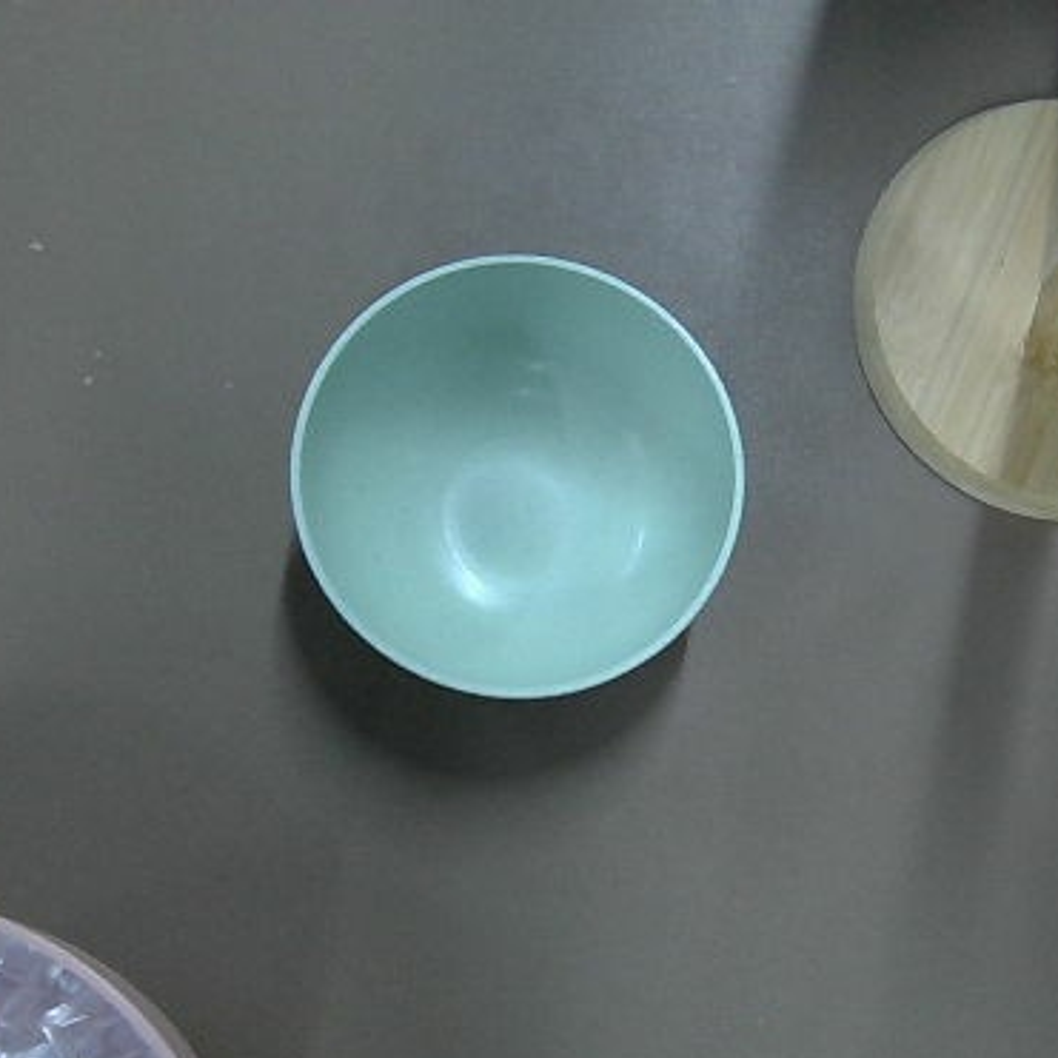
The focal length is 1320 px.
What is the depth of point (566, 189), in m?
0.461
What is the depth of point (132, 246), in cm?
44.9
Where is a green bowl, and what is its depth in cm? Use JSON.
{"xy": [520, 469], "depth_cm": 44.0}
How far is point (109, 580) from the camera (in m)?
0.437
